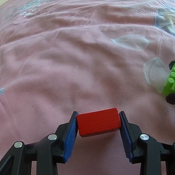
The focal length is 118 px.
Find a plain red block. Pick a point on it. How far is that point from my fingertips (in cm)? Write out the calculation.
Where the fingertips would meet: pixel (99, 116), depth: about 13.1 cm
Plain red block: pixel (98, 121), depth: about 10.3 cm
Ahead = object depth - fingertip depth = 10.3 - 13.1 = -2.8 cm
Right of the fingertips: about -0.1 cm
Down from the fingertips: about -0.2 cm
Straight-line distance = sqrt(ahead^2 + right^2 + down^2) = sqrt((-2.8)^2 + (-0.1)^2 + (-0.2)^2) = 2.8 cm
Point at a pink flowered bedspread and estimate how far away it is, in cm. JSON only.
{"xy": [64, 50], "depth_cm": 19.3}
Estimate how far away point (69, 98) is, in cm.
15.0
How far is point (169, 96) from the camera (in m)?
0.11
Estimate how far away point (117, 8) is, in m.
0.26
